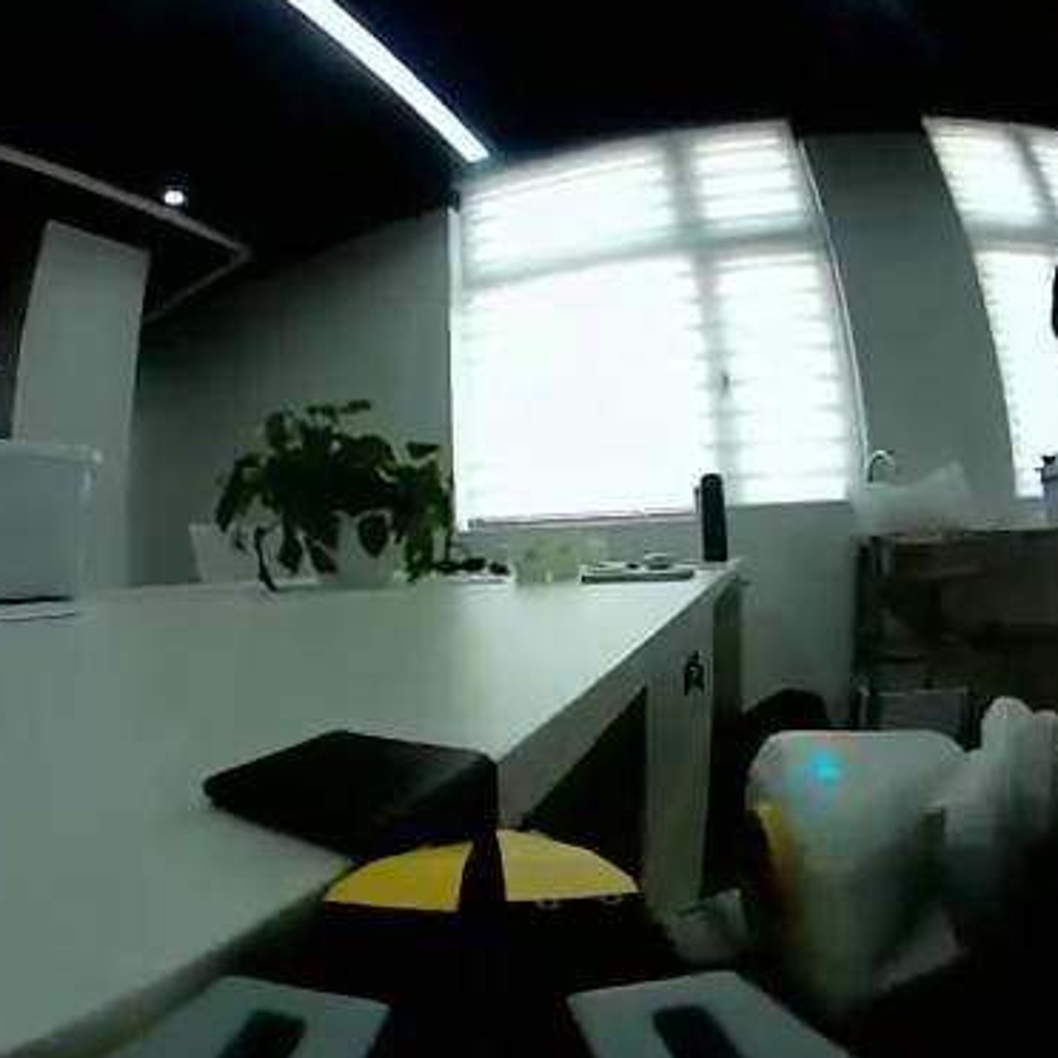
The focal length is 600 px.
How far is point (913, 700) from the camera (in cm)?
149.5
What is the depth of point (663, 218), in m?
2.290
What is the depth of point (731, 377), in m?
2.176
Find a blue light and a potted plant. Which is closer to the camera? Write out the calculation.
Blue light: pixel (825, 771), depth ≈ 10.5 cm
Potted plant: pixel (326, 486), depth ≈ 96.6 cm
Depths: 10.5 < 96.6
Closer to the camera: blue light
